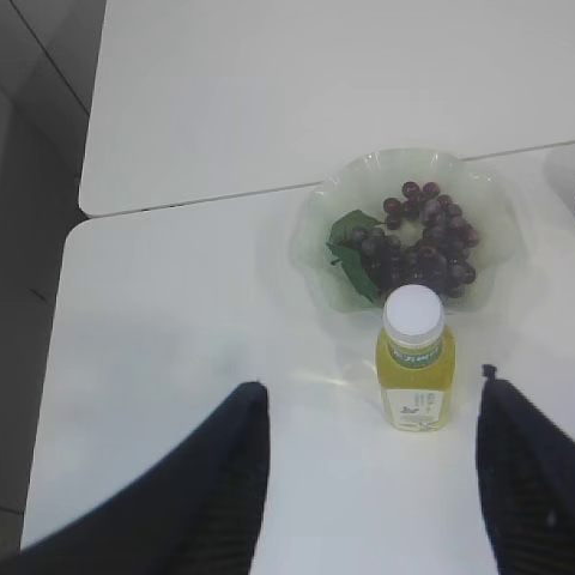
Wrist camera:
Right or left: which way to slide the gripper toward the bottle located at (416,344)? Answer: right
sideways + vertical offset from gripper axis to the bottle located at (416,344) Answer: right: 3.2 centimetres; down: 11.5 centimetres
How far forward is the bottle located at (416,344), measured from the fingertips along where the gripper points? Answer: roughly 24.5 centimetres
